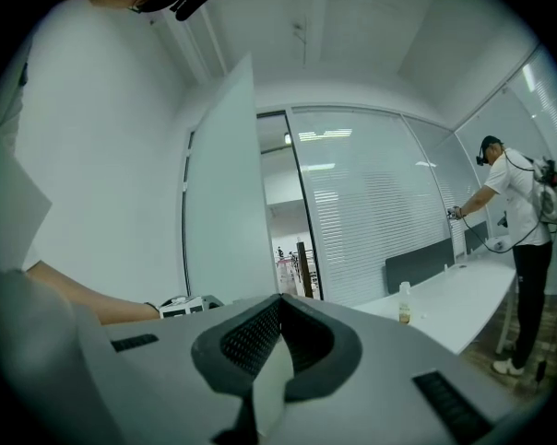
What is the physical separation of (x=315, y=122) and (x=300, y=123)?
0.437ft

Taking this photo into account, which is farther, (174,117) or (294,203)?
(174,117)

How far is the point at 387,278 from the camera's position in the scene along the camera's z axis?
2.287 feet

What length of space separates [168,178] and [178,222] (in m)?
0.418

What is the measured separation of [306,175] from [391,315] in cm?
94.3

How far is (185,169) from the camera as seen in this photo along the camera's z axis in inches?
38.29

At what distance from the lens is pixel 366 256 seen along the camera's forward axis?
0.773 m

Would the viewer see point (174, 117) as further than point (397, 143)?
Yes

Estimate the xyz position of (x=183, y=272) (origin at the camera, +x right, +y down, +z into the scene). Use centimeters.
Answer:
(-64.2, 33.4, 81.3)

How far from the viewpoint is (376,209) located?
82.1cm

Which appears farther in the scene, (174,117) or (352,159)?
(174,117)

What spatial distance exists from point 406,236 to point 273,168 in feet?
3.482

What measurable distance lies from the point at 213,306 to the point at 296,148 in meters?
1.008

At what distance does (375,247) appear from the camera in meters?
0.779

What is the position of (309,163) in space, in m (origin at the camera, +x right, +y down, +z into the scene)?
(0.210, -0.406, 0.903)

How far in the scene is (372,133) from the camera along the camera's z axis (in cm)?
93.2

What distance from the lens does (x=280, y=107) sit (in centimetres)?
101.1

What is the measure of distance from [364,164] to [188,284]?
1.515 meters

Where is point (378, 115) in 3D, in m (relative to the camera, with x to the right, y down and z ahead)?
(0.953, -1.040, 0.969)

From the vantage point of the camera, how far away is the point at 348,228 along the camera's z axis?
81.2 centimetres

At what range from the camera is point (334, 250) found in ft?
2.605
